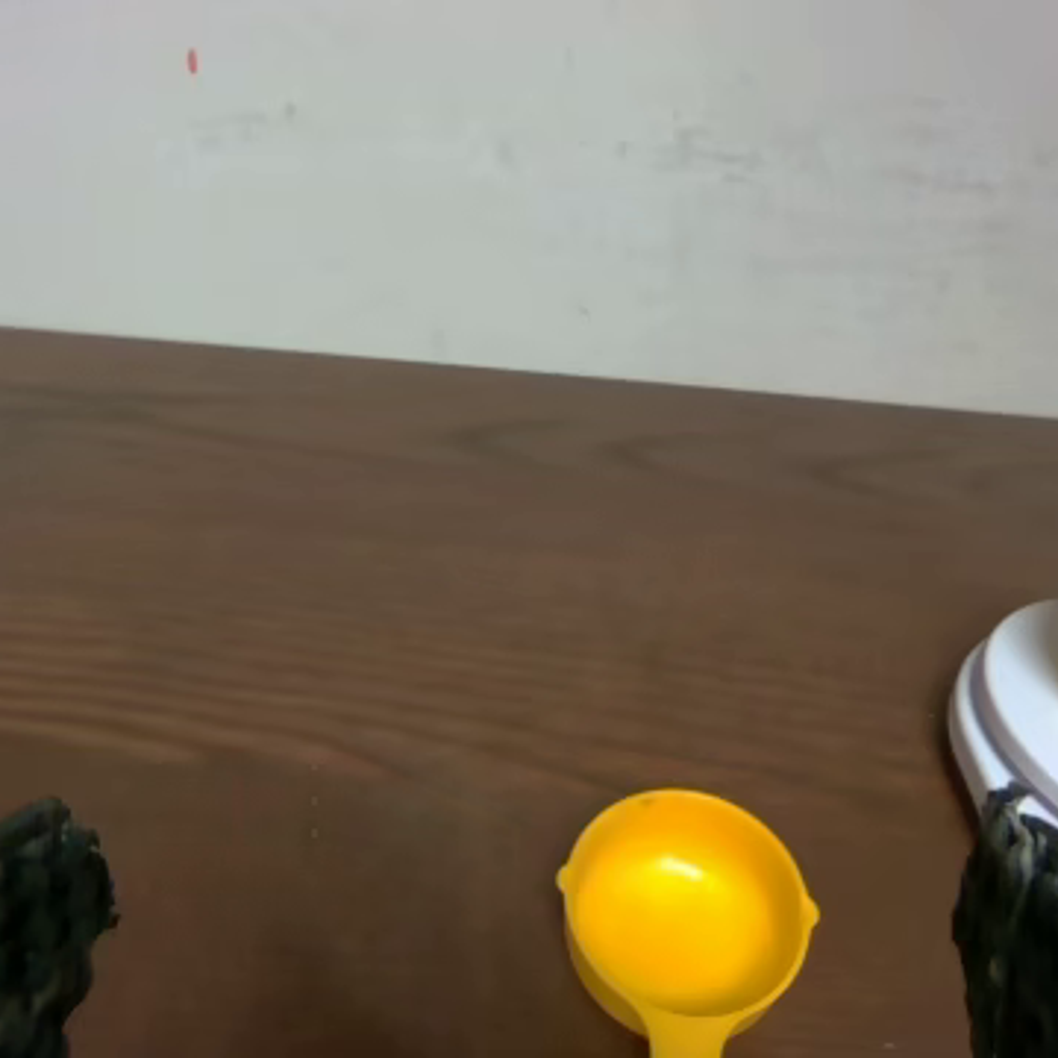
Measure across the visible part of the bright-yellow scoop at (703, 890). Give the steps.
Actual size ≈ 6.6 cm
Edge pixels: (595, 998), (766, 828)
Size in the image = √((766 − 595)² + (998 − 828)²) = 241 px
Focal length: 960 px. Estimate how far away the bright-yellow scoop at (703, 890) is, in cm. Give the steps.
Distance = focal length × actual size ÷ size in the image = 960 × 6.6 ÷ 241 = 26.3 cm
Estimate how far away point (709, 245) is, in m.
0.565
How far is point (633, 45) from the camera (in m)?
0.511
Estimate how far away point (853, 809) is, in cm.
32.0
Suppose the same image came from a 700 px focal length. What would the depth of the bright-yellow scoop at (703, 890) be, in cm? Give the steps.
Distance = focal length × actual size ÷ size in the image = 700 × 6.6 ÷ 241 = 19.2 cm
